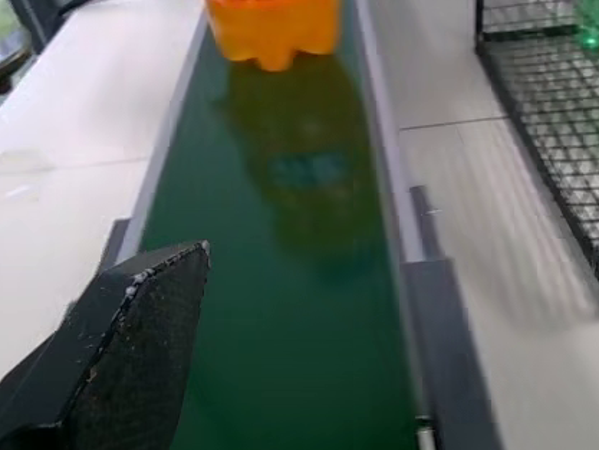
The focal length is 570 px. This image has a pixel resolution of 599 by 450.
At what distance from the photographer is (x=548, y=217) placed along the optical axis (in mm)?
261

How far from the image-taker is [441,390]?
0.444 feet

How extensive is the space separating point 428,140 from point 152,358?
0.890 ft

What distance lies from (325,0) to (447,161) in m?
0.11

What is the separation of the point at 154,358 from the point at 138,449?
1.1cm

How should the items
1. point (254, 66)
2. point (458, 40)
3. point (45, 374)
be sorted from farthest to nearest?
1. point (458, 40)
2. point (254, 66)
3. point (45, 374)

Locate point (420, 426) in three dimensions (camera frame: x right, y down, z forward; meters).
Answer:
(0.029, 0.049, 0.135)

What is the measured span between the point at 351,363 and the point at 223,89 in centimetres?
17.0

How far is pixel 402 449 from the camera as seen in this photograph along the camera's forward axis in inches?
5.20

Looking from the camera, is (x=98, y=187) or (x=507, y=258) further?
(x=98, y=187)

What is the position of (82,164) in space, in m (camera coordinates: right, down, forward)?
(-0.147, -0.041, 0.400)

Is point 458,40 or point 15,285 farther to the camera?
point 458,40

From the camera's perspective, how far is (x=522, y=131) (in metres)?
0.31

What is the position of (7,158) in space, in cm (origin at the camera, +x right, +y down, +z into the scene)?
(-21.1, -4.8, 43.1)

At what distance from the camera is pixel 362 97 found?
253 mm

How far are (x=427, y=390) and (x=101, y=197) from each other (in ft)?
0.92

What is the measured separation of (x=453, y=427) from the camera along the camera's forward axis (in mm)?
128

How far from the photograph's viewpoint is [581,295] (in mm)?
225

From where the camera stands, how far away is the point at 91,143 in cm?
42.1

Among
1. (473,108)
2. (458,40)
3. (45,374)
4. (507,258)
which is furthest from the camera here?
(458,40)

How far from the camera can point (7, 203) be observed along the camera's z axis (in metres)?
0.38

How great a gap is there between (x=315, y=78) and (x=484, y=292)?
12.7 centimetres

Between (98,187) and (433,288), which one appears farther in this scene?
(98,187)
